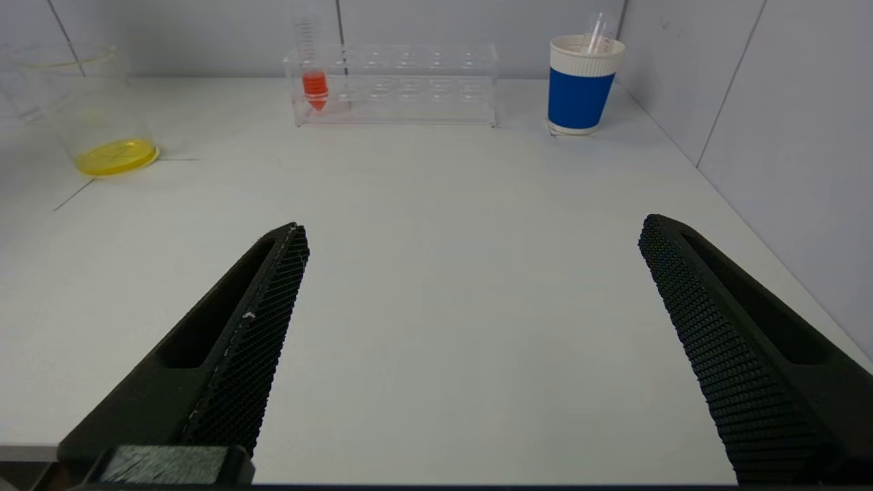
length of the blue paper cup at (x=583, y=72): 11.1 centimeters
